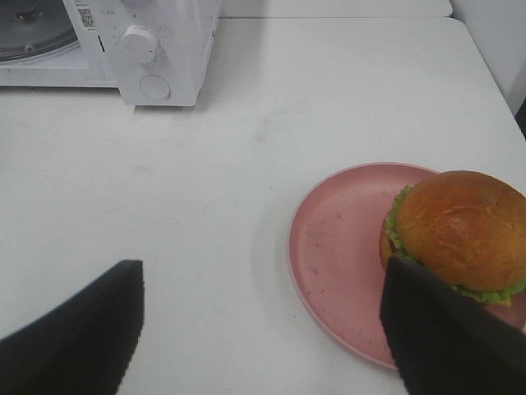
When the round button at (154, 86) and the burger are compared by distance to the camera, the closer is the burger.
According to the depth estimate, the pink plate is 38 cm from the camera.
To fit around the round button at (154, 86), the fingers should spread 4 cm.
